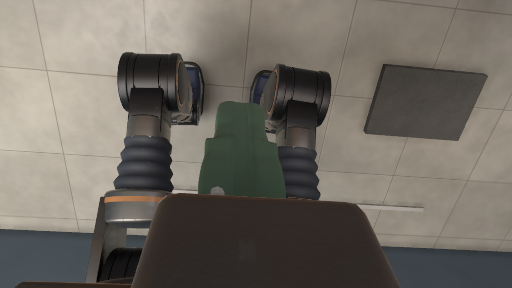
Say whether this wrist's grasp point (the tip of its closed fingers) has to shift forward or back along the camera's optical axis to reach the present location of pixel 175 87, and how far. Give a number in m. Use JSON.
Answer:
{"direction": "forward", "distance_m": 0.441}

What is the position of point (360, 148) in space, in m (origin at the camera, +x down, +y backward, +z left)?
(0.016, -1.236, -0.376)

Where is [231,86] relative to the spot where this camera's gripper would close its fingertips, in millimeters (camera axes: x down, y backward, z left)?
(-171, -929, 70)

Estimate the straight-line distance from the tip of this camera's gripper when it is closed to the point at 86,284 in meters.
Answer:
0.116

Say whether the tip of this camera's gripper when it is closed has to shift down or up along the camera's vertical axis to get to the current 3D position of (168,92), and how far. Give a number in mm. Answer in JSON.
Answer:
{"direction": "up", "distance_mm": 79}

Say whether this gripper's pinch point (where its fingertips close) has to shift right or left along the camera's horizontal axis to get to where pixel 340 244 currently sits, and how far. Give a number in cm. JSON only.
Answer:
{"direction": "right", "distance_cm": 1.9}

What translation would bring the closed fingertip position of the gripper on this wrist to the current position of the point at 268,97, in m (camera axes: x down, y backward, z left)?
(-0.082, -0.532, -0.034)

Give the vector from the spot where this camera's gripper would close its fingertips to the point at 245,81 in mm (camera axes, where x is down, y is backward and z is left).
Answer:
(-185, -922, 25)

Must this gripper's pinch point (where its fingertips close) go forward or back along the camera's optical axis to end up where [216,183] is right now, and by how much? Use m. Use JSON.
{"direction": "back", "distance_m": 0.063}

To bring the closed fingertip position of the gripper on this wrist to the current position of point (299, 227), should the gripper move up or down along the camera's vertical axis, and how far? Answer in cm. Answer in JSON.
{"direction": "down", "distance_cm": 2.4}

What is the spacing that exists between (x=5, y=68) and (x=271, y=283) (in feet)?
4.186

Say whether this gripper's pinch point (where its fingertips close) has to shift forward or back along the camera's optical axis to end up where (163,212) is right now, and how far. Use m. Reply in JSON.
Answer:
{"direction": "back", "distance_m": 0.122}

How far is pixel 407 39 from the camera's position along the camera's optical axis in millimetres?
1046

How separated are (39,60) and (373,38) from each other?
1006 millimetres

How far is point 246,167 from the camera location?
11.6 centimetres

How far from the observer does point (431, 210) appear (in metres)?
1.402

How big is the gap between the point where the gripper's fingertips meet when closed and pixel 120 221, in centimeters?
42.4

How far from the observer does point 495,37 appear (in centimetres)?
105.5

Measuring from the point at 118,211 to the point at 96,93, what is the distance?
69.0cm

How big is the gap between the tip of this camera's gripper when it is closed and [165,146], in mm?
460
